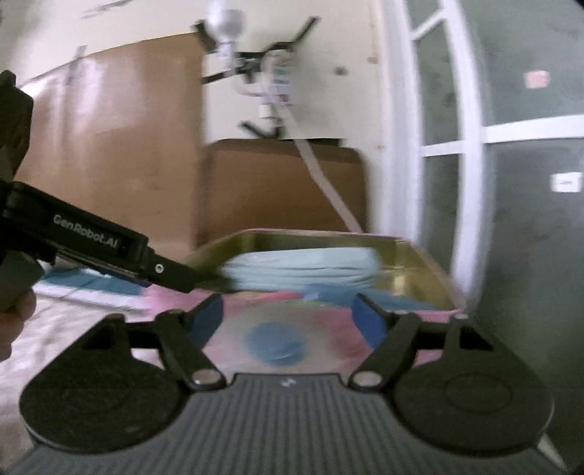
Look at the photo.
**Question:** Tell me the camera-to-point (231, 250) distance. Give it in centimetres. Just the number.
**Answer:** 43.2

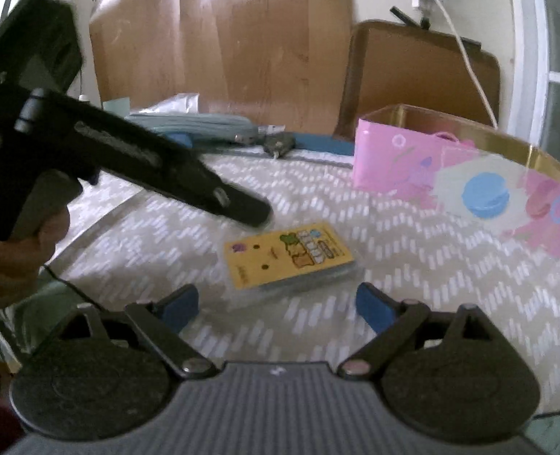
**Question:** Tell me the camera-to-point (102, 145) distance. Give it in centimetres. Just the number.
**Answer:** 8.0

